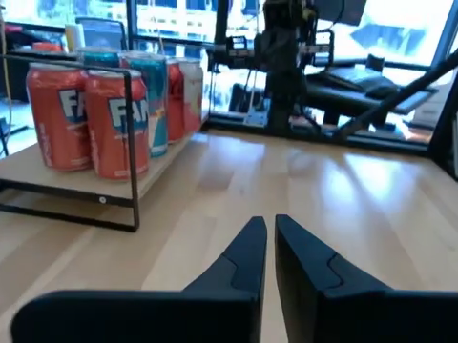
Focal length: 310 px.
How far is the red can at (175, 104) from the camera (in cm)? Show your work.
Real size ≈ 12.1 cm
Edges: (174, 59), (176, 141)
Size in pixels = √((176 - 174)² + (141 - 59)²) = 82 px
Depth = focal length · real size / size in pixels = 310 · 12.1 / 82 = 45.7 cm
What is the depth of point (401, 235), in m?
0.404
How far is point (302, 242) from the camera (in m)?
0.082
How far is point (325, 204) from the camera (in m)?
0.459
